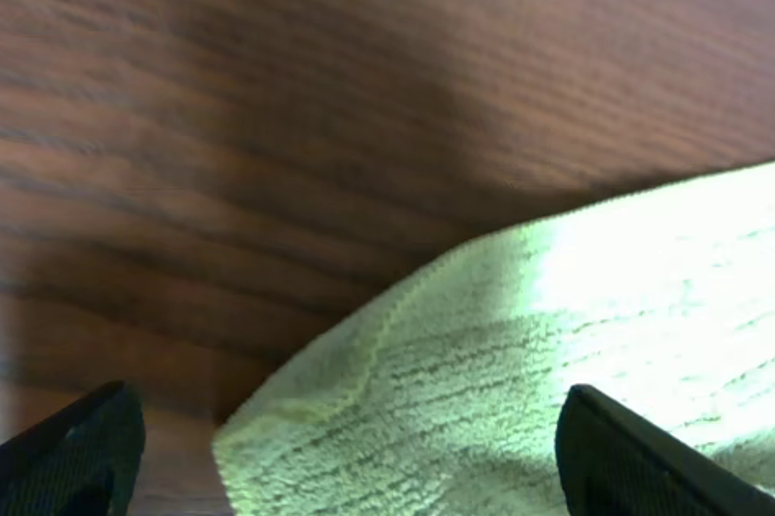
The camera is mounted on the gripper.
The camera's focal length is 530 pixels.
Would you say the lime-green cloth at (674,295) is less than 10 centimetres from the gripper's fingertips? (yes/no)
No.

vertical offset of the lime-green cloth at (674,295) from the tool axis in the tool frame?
Down by 2.2 centimetres.

